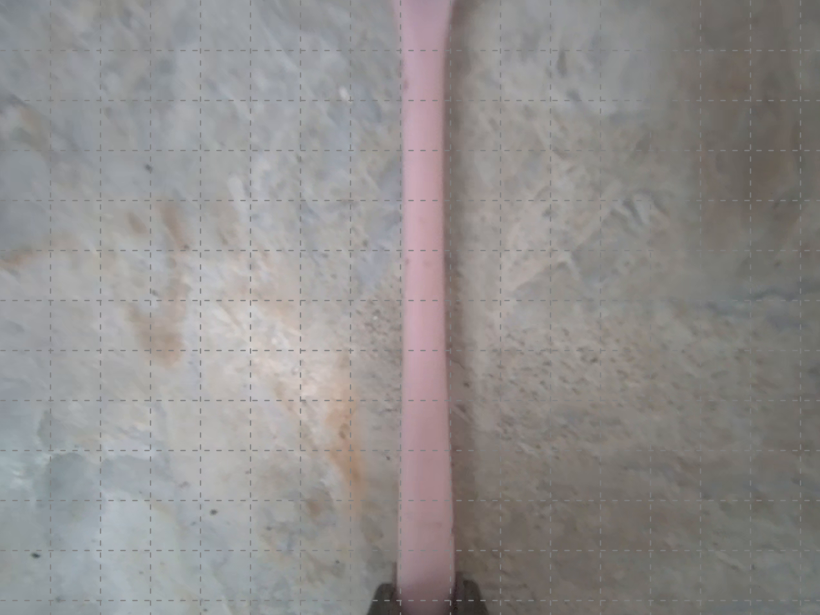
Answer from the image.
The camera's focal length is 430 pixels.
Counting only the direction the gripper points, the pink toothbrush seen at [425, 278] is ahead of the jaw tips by 14 mm.
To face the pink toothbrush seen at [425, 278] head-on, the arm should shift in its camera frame up.
